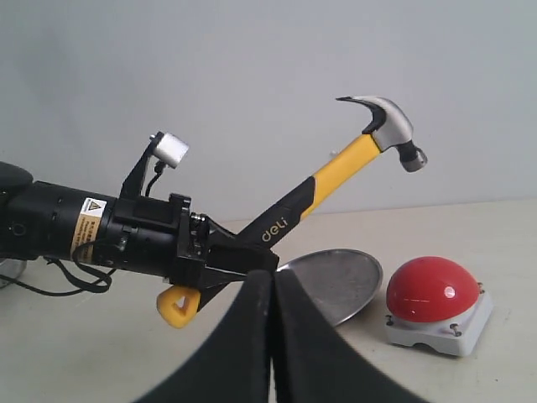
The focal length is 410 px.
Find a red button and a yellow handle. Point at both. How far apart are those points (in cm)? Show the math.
Red button: pixel (431, 289), depth ≈ 41.4 cm
Yellow handle: pixel (178, 304), depth ≈ 38.3 cm
Offset in the image plane ≈ 24.6 cm
Depth offset = 41.4 − 38.3 = 3.1 cm
Distance = √(offset in the image plane² + depth offset²) = √(24.6² + 3.1²) = 24.8 cm
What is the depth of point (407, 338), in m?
0.429
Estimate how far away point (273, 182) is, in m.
0.901
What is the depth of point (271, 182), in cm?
90.3
